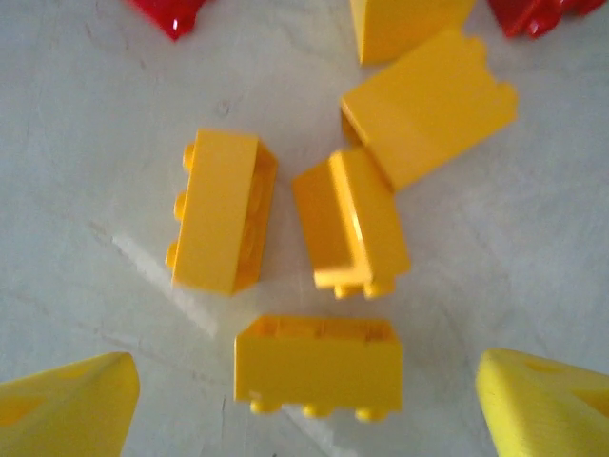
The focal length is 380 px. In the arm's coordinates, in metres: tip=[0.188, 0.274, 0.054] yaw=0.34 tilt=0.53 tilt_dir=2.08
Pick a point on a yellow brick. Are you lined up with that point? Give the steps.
Yellow brick: at (318, 364)
Spot straight below the gripper: (310, 355)
Error right in the picture ≈ 0.002 m
Error up in the picture ≈ -0.003 m
Picture right, in the arm's axes = (cos(yaw), sin(yaw)) = (cos(0.34), sin(0.34)) = (0.943, 0.333)
Picture up, in the arm's axes = (-sin(yaw), cos(yaw)) = (-0.333, 0.943)
Move = error right × picture right + error up × picture up = 0.002 × (0.943, 0.333) + (-0.003) × (-0.333, 0.943) = (0.003, -0.002) m
Goal = tip + move = (0.188, 0.274) + (0.003, -0.002) = (0.191, 0.272) m
Length of the move = √(0.003² + (-0.002)²) = 0.004 m
Lined up (within 0.02 m)? 0.004 < 0.02, so yes
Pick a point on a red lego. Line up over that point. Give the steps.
Red lego: at (534, 18)
Spot straight below the gripper: (310, 355)
Error right in the picture ≈ 0.072 m
Error up in the picture ≈ 0.103 m
Picture right, in the arm's axes = (cos(yaw), sin(yaw)) = (cos(0.34), sin(0.34)) = (0.943, 0.333)
Picture up, in the arm's axes = (-sin(yaw), cos(yaw)) = (-0.333, 0.943)
Move = error right × picture right + error up × picture up = 0.072 × (0.943, 0.333) + 0.103 × (-0.333, 0.943) = (0.034, 0.121) m
Goal = tip + move = (0.188, 0.274) + (0.034, 0.121) = (0.222, 0.395) m
Length of the move = √(0.034² + 0.121²) = 0.126 m
Lined up to begin with (within 0.02 m)? 0.126 ≥ 0.02, so no
